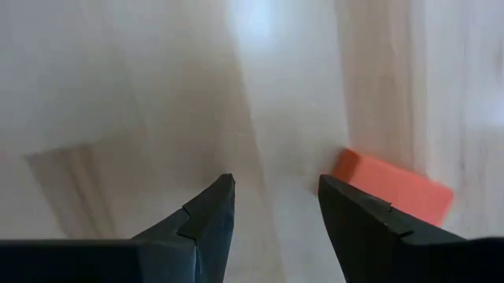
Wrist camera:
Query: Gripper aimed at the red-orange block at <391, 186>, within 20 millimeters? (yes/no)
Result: no
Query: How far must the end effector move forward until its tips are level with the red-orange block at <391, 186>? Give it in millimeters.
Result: 12 millimeters
